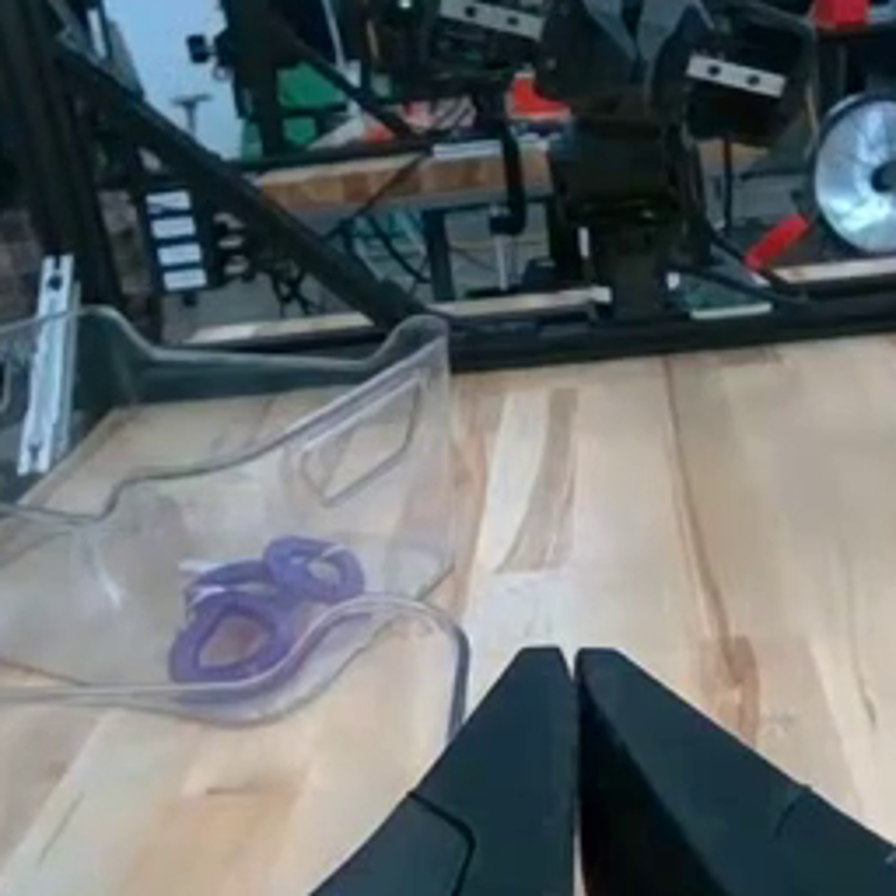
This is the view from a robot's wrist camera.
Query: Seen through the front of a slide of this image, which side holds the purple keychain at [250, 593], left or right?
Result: Left
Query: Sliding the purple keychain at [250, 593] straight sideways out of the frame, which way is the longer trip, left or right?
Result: Right
